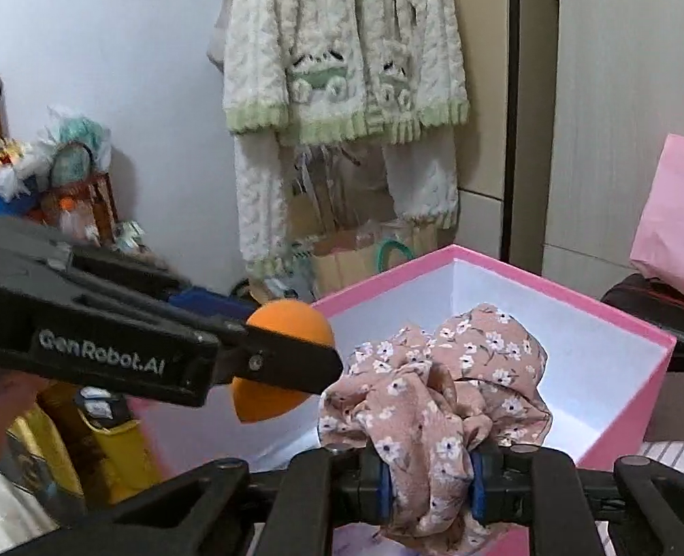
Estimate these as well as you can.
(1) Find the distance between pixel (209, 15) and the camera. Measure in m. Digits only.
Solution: 1.38
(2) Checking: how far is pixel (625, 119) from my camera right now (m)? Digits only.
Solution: 0.83
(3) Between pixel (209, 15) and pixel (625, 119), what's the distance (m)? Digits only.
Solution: 1.21
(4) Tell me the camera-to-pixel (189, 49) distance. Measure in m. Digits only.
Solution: 1.40
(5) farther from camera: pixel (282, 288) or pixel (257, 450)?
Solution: pixel (282, 288)
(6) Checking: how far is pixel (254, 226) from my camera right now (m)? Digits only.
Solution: 1.11
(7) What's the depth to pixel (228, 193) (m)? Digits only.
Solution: 1.66
